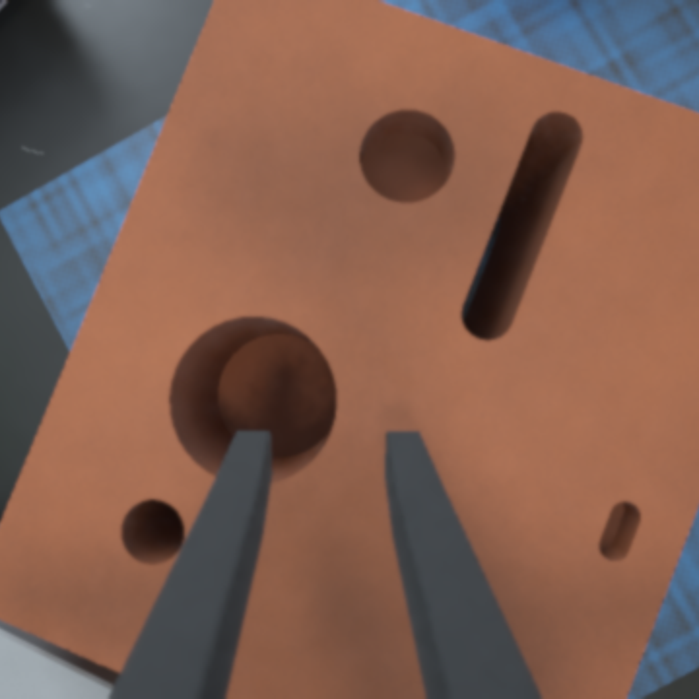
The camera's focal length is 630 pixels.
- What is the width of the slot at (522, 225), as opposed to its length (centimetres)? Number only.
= 1.2
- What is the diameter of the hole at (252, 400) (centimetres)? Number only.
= 3.8
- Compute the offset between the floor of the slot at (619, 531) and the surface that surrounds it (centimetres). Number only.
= 0.8
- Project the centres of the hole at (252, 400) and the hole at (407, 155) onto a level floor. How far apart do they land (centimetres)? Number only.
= 6.5
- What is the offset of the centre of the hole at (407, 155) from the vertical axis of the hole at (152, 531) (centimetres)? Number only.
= 10.2
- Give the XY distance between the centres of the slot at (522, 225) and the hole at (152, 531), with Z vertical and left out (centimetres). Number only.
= 10.7
